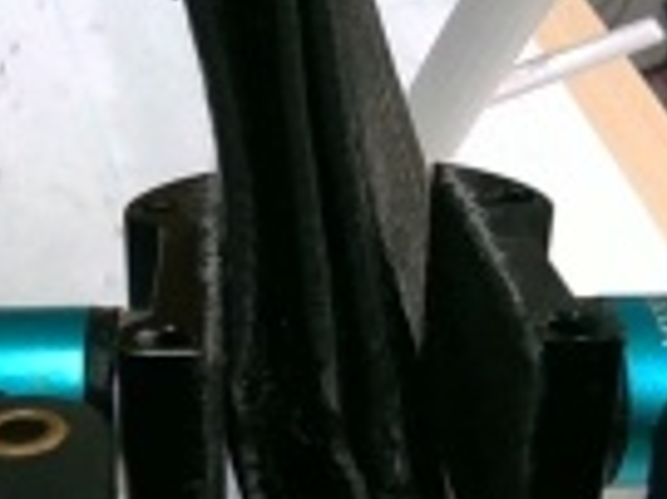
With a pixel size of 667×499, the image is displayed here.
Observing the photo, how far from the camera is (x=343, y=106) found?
0.309ft

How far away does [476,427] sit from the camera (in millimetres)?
98

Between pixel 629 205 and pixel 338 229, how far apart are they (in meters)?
0.35

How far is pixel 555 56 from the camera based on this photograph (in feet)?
0.94

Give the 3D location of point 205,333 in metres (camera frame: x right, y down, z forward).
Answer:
(-0.011, 0.007, 0.087)

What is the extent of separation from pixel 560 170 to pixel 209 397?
352mm

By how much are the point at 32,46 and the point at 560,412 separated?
0.31 metres

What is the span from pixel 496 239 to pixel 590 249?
0.30 metres

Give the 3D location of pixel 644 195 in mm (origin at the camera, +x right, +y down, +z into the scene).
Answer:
(122, -21, 440)

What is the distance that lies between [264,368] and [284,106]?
0.074 ft

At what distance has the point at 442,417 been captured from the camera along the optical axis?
105 millimetres

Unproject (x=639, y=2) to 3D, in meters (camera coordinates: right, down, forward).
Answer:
(0.540, -0.436, 1.999)

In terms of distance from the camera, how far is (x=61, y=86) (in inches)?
13.88

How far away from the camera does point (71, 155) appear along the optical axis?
1.092 ft

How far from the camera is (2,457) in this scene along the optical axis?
0.227 ft

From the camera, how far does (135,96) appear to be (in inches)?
14.23

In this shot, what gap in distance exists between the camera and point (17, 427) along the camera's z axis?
0.07 m
